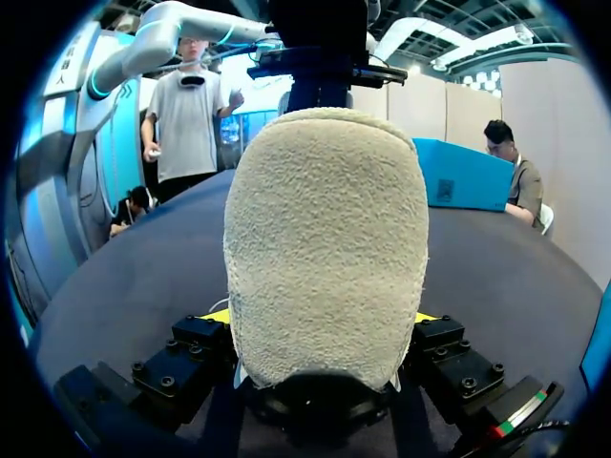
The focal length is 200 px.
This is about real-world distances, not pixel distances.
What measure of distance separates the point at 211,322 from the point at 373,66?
19.9cm

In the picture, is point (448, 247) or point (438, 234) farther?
point (438, 234)

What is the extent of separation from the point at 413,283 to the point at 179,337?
0.303ft

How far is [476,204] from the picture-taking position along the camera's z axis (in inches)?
14.68

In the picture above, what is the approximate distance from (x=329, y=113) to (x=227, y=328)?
3.68 inches

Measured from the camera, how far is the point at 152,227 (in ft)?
0.92

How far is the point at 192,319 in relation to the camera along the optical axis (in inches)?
2.85

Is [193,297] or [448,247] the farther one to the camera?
[448,247]

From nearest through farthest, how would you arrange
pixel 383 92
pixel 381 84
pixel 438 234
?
1. pixel 381 84
2. pixel 438 234
3. pixel 383 92

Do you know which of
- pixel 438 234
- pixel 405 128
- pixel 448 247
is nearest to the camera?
pixel 448 247

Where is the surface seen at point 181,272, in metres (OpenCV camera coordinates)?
(-0.147, 0.040, 0.177)

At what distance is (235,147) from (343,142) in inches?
89.42

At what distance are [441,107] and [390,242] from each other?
2.72m

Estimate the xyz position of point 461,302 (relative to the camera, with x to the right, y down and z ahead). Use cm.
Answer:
(12.7, 6.1, 13.9)

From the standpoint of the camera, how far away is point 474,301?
0.453 feet

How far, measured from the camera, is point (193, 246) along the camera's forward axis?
0.738 feet

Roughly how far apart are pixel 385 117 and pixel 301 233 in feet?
7.61

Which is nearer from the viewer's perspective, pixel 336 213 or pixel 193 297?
pixel 336 213

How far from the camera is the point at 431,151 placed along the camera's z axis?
0.34 meters

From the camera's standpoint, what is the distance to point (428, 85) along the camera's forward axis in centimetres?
163.5

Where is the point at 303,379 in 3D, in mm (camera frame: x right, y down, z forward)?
(-5, 43, 48)

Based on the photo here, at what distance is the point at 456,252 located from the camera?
21.5 centimetres

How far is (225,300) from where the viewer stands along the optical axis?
0.490ft
